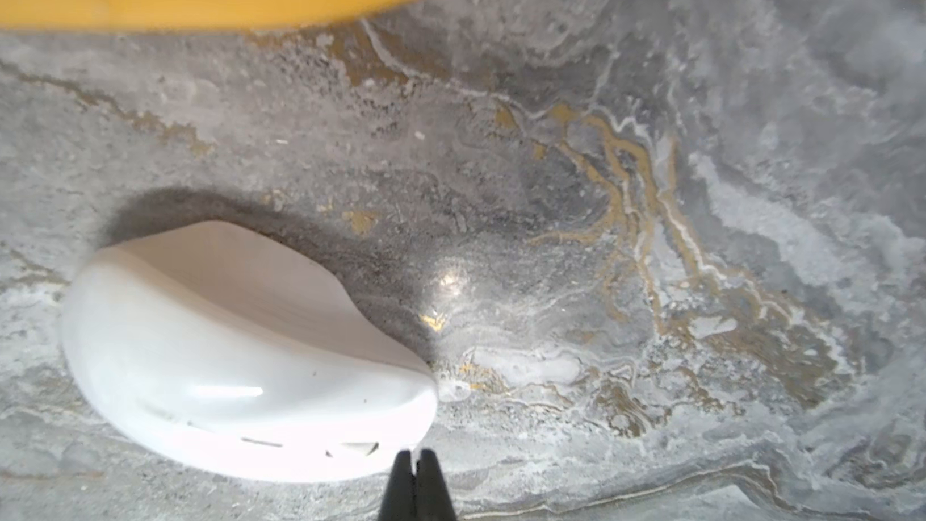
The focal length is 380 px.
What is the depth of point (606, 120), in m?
0.106
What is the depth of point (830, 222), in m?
0.122
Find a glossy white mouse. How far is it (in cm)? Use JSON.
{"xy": [165, 363], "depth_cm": 9.5}
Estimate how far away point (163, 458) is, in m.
0.145
